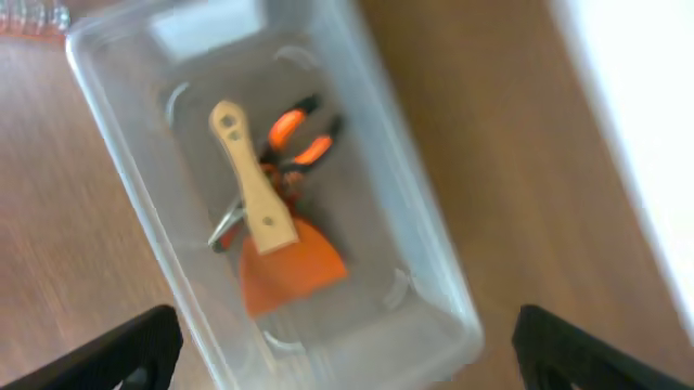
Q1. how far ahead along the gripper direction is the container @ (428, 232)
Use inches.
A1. 10.0 in ahead.

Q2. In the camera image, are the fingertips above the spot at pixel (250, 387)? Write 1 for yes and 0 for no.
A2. 1.

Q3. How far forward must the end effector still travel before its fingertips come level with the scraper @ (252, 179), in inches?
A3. The scraper @ (252, 179) is 8.5 in ahead.

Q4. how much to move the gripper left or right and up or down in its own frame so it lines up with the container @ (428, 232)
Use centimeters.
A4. Move the gripper 8.9 cm right and 12.2 cm down.

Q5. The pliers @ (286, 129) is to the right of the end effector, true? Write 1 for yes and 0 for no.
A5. 0

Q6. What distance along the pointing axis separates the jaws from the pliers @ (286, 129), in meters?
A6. Roughly 0.271 m ahead of the tips.

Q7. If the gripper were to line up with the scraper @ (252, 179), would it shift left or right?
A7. Pretty sure it's left.

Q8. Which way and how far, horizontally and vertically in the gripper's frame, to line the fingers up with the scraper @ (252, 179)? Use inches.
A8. The sideways and vertical offset from the gripper's axis to the scraper @ (252, 179) is 3.2 in left and 1.8 in down.

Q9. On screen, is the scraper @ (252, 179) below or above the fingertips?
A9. In the picture, the scraper @ (252, 179) is above the fingertips.

